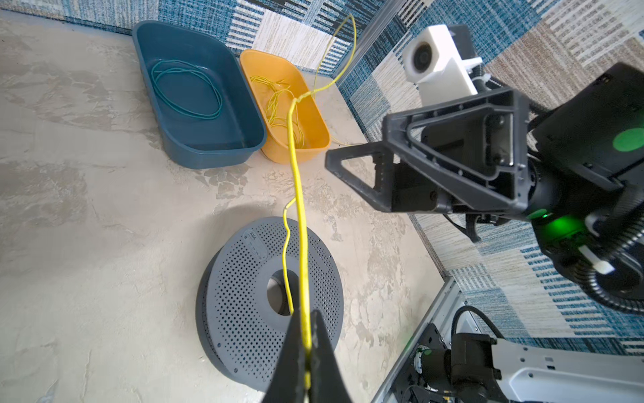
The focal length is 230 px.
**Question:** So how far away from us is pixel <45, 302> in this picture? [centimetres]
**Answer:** ~22.8 centimetres.

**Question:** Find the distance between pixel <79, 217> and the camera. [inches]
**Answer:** ~10.6 inches.

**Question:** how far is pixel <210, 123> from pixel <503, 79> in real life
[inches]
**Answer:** ~25.9 inches.

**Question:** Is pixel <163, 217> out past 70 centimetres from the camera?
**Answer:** No.

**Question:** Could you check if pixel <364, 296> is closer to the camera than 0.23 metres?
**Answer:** No.

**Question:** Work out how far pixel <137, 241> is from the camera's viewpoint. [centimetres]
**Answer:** ~29.1 centimetres.

